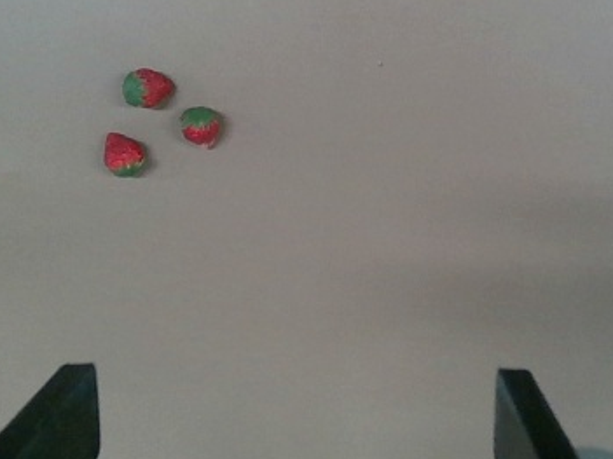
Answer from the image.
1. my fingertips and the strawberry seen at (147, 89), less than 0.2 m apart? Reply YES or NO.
NO
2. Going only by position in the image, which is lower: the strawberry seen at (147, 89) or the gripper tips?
the gripper tips
